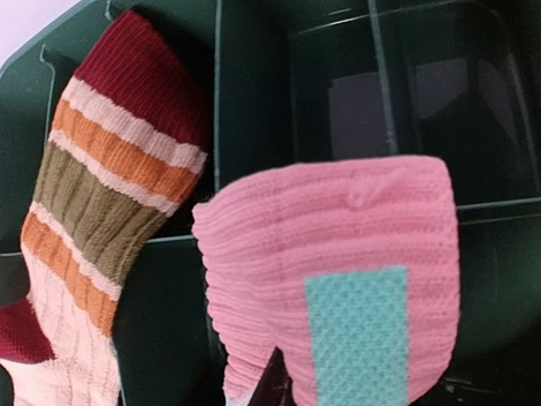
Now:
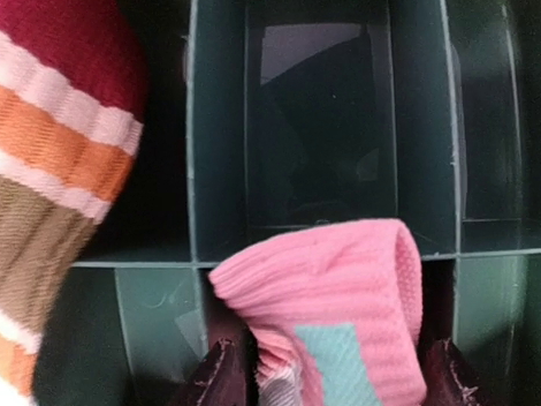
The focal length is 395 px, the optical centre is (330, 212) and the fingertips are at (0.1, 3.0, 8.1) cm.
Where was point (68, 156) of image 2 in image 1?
[152, 174]
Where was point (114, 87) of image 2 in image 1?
[186, 129]
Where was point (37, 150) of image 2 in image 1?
[131, 170]
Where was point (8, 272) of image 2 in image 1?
[106, 245]
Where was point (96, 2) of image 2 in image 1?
[171, 75]
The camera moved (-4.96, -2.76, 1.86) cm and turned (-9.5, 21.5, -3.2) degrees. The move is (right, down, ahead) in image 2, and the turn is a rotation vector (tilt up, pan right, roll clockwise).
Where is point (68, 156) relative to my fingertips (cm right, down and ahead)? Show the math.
Match in image 1: (152, 174)
Lens distortion: too large to triangulate
Depth by eye ~ 8.9 cm
Right of the camera ~ -7.0 cm
Down from the camera ~ -1.5 cm
Offset = (right, down, depth) - fingertips = (-7.0, -1.5, 8.9) - (0.1, 3.0, 8.1) = (-7.1, -4.5, 0.8) cm
Between the fingers? no
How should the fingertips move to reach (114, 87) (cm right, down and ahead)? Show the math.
Match in image 1: (186, 129)
Lens distortion: too large to triangulate
Depth by eye ~ 10.2 cm
Right of the camera ~ -6.5 cm
Down from the camera ~ -3.7 cm
Offset = (right, down, depth) - fingertips = (-6.5, -3.7, 10.2) - (0.1, 3.0, 8.1) = (-6.6, -6.7, 2.1) cm
Between the fingers? no
